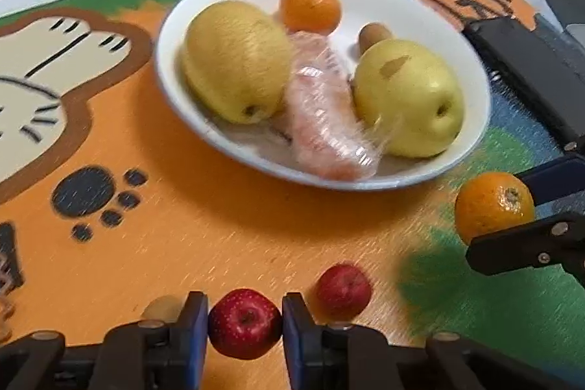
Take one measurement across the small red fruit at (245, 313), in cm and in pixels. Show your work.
True span ≈ 2.3 cm
Edge pixels: (242, 359), (248, 289)
Span in the image = √((248 − 242)² + (359 − 289)²) = 70 px
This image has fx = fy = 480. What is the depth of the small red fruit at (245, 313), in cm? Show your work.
Distance = focal length × true span ÷ span in the image = 480 × 2.3 ÷ 70 = 15.8 cm
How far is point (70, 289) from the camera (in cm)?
22.3
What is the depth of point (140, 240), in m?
0.242
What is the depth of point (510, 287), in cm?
23.7
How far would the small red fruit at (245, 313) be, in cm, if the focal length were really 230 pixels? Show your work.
Distance = focal length × true span ÷ span in the image = 230 × 2.3 ÷ 70 = 7.6 cm
